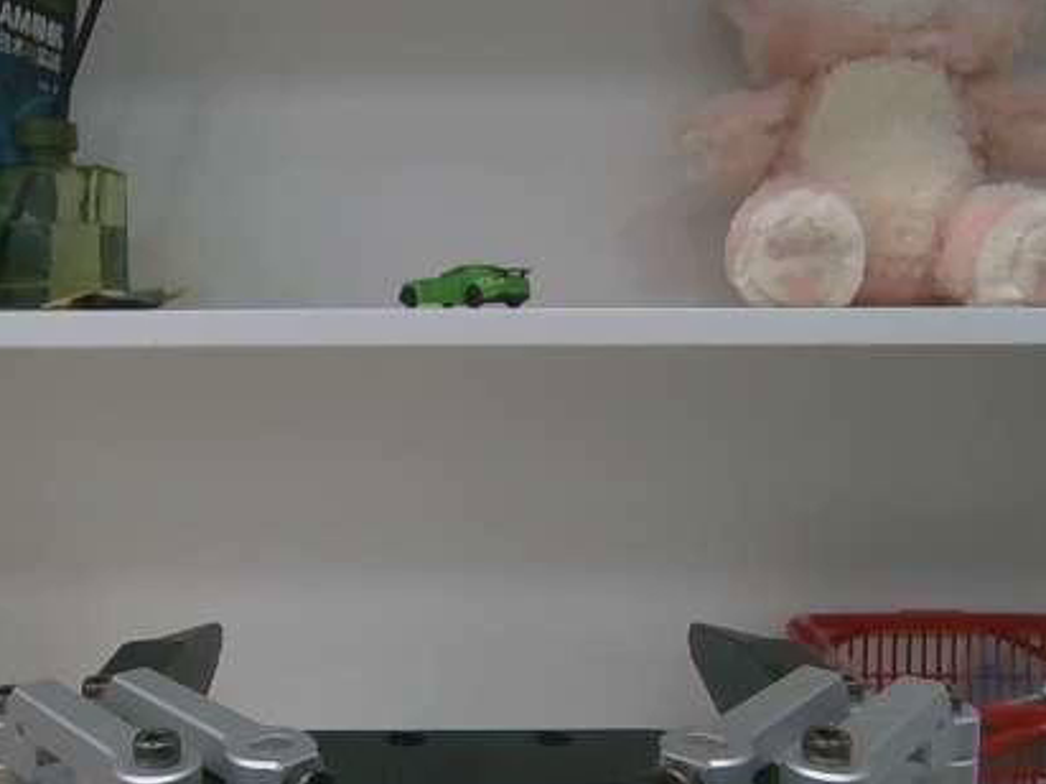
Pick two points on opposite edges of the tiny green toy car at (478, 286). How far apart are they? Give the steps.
True size ≈ 7.5 cm
Edge pixels: (403, 286), (528, 286)
Apparent size = 528 - 403 = 125 px
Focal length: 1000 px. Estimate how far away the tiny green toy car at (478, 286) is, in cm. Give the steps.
Depth = focal length * true size / apparent size = 1000 * 7.5 / 125 = 60.0 cm
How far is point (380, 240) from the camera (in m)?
0.73
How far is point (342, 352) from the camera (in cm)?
74.3
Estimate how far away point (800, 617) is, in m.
0.74
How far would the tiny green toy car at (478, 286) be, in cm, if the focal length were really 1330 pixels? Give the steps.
Depth = focal length * true size / apparent size = 1330 * 7.5 / 125 = 79.8 cm
